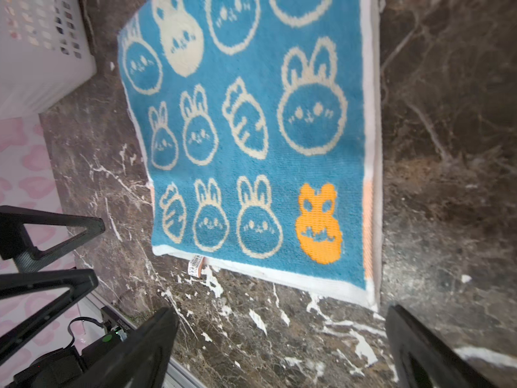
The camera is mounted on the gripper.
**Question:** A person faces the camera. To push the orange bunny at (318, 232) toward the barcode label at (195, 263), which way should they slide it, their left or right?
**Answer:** right

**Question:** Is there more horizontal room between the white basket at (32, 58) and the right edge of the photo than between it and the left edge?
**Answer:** yes

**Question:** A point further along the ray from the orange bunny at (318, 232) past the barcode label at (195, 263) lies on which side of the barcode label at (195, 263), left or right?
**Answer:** left

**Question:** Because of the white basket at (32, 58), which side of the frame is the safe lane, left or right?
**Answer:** right

